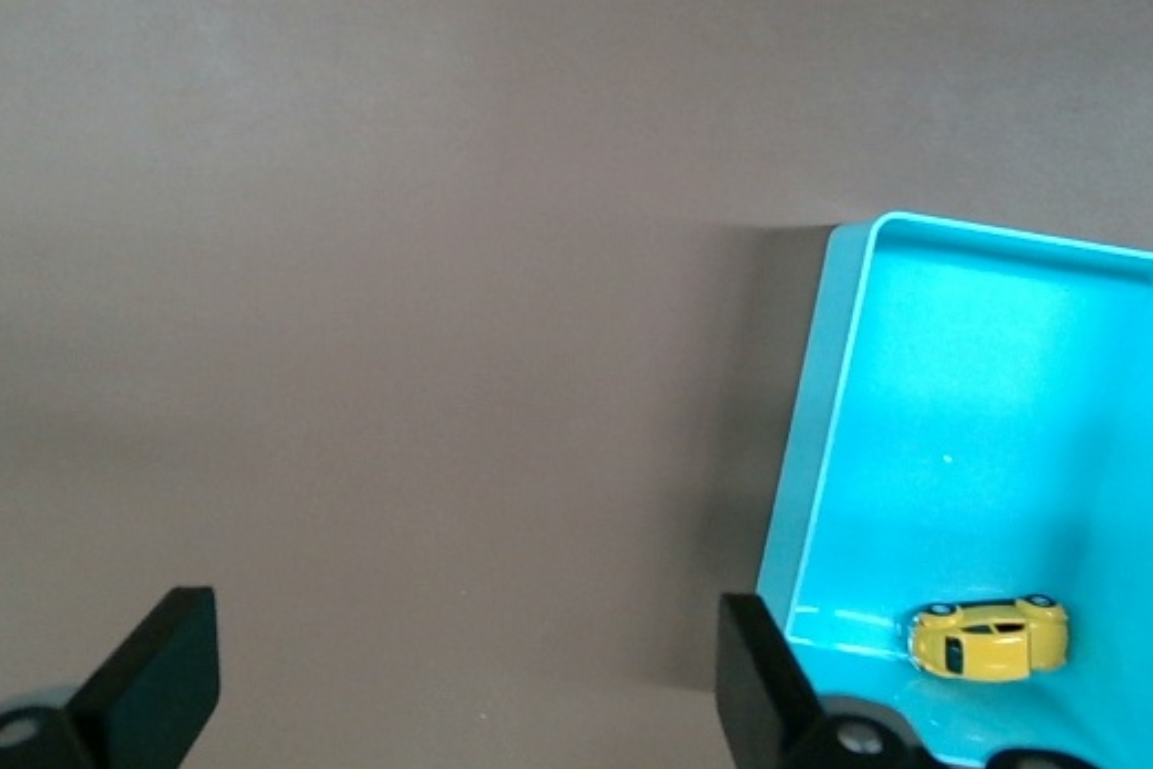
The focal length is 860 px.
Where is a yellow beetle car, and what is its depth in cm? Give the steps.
Location: (988, 637)
Edge pixels: (908, 640), (1067, 640)
Apparent size = 1067 - 908 = 159 px
Actual size ≈ 10.4 cm
Distance from the camera = focal length · actual size / apparent size = 860 · 10.4 / 159 = 56.3 cm
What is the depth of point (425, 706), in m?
0.622
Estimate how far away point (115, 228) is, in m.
0.588
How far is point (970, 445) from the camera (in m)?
0.586
